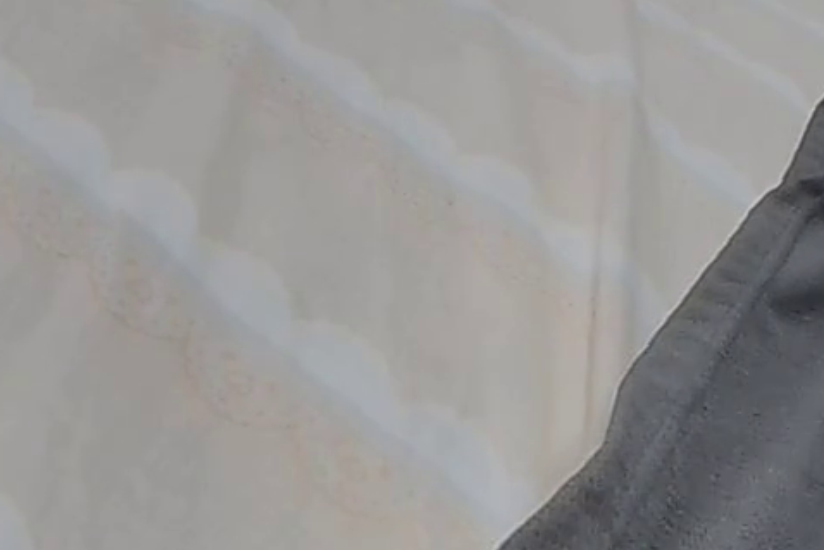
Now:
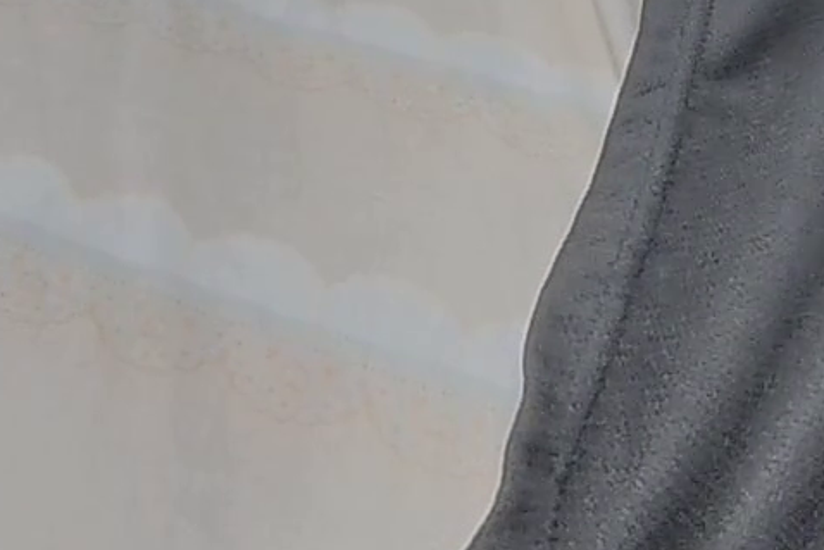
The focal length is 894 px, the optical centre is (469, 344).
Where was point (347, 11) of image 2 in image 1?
[313, 329]
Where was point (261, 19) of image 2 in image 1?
[216, 306]
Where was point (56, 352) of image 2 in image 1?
out of view
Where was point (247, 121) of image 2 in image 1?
[151, 439]
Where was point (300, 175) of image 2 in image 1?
[185, 533]
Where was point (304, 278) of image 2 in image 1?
out of view
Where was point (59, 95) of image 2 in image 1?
out of view
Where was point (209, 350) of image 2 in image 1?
out of view
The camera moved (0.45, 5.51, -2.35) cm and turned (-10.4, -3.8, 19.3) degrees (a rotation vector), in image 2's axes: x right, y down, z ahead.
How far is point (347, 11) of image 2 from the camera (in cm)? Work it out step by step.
In image 1: (313, 329)
Lens distortion: too large to triangulate
Depth by eye: about 21.4 cm
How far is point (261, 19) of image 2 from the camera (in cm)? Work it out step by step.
In image 1: (216, 306)
Lens distortion: too large to triangulate
Depth by eye: about 21.0 cm
